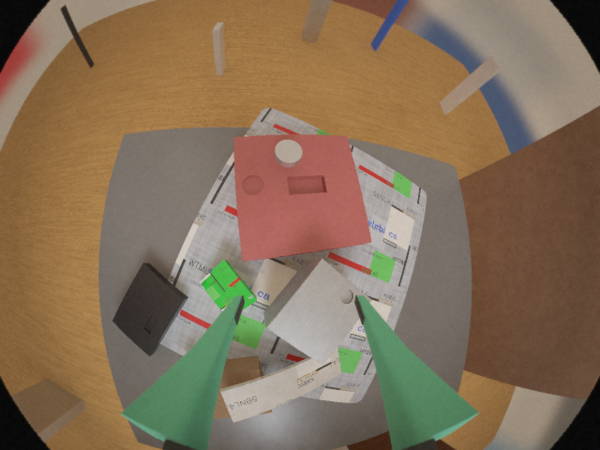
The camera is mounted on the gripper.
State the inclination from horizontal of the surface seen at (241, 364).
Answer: Approx. 90 degrees
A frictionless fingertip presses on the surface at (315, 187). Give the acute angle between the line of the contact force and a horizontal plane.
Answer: Approx. 90 degrees
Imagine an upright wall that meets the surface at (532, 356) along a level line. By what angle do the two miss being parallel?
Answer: Approx. 0 degrees
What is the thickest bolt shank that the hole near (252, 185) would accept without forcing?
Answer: Approx. 3 cm
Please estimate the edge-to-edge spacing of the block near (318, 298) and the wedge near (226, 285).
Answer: Approx. 2 cm
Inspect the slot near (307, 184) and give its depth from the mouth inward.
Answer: Approx. 1 cm
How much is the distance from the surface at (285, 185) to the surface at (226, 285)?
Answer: Approx. 14 cm
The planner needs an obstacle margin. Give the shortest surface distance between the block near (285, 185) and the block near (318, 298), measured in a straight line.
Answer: Approx. 1 cm
